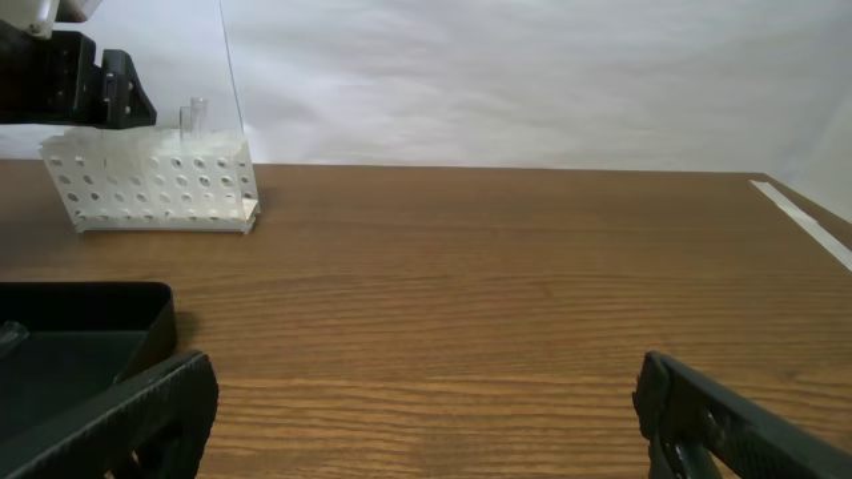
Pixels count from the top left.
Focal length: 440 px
<question>If someone looks at a mirrored copy of this photo, which side, right or left, should they search for the white perforated rack located at (140, 180)?
A. left B. right</question>
<answer>B</answer>
<question>To slide the white perforated rack located at (140, 180) to the nearest side edge of the photo, which way should it move, right or left?
A. left B. right</question>
<answer>A</answer>
